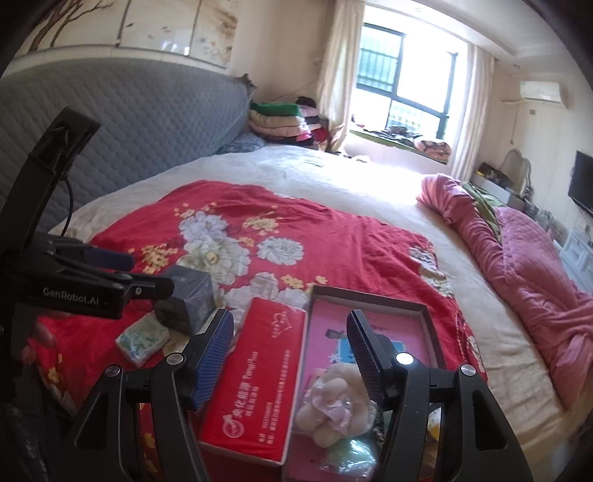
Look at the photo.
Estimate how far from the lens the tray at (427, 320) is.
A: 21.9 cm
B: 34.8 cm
B
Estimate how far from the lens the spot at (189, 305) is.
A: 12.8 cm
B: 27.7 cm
B
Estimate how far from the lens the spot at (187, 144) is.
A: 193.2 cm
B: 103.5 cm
B
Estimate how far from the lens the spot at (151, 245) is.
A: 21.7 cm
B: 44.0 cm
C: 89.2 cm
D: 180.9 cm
B
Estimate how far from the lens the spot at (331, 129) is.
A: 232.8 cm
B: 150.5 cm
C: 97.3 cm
A
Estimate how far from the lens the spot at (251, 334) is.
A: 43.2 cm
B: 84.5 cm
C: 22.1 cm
C
